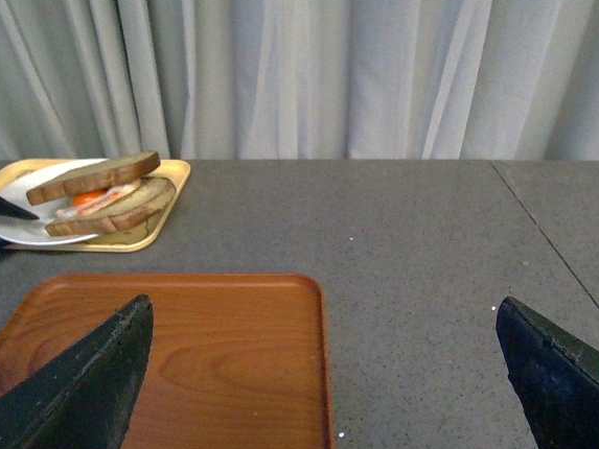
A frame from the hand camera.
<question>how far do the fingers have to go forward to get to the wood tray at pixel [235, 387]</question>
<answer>It's 151 millimetres.</answer>
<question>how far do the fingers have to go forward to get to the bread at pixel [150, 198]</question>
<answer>It's 368 millimetres.</answer>
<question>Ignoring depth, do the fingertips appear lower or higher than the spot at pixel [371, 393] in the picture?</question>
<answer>The fingertips are higher in the picture.</answer>
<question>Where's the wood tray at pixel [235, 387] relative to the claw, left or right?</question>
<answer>Pretty sure it's left.</answer>
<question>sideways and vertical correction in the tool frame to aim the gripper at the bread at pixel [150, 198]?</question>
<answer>It's 180 millimetres left and 165 millimetres down in the gripper's frame.</answer>
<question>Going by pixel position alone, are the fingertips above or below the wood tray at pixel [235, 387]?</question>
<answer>The fingertips appear above the wood tray at pixel [235, 387] in the frame.</answer>
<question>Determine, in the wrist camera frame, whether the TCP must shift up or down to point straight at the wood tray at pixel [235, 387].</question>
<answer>That's a move down.</answer>
